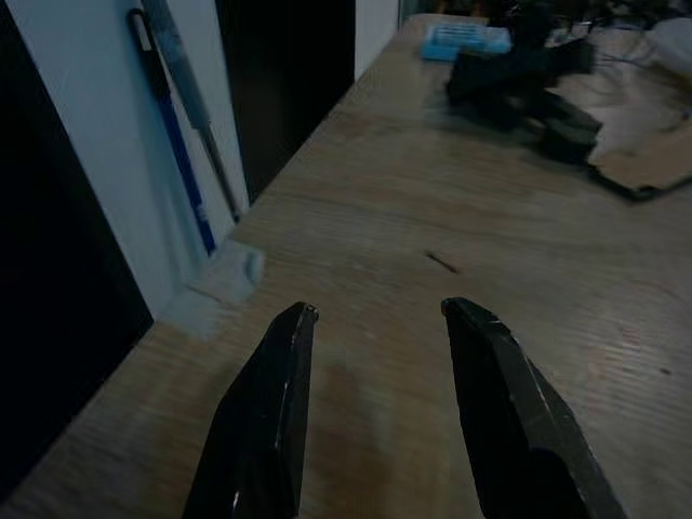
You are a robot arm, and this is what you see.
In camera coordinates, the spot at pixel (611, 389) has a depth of 15.4 cm.
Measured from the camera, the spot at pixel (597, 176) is 26.6 cm away.
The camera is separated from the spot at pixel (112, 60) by 54.2 cm.
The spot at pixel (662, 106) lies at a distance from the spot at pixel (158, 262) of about 66.7 cm.
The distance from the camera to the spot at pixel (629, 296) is 18.7 cm.
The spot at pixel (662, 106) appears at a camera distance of 34.4 cm.
